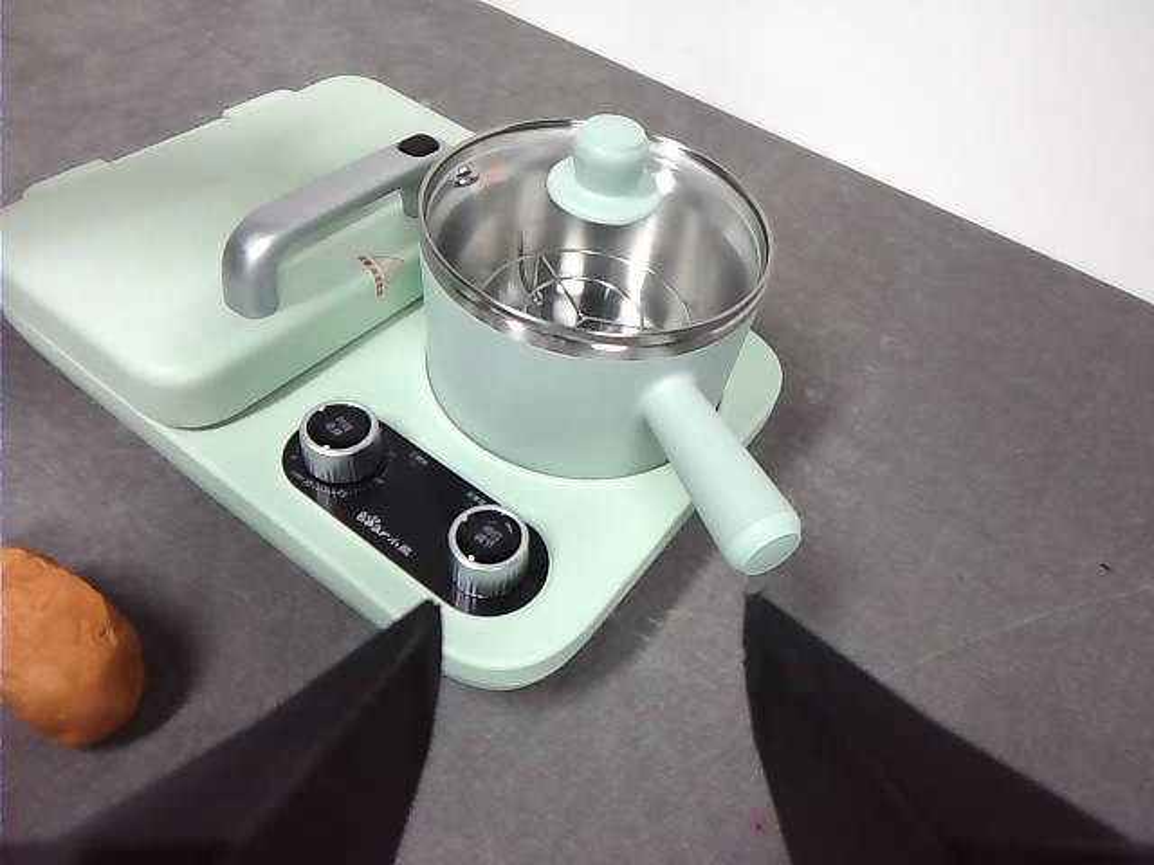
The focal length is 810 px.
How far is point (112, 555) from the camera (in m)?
0.377
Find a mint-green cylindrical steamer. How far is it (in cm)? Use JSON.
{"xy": [595, 256], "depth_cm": 35.6}
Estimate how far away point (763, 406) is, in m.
0.424
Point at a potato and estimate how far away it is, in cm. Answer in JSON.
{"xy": [74, 662], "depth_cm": 30.2}
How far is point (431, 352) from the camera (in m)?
0.379
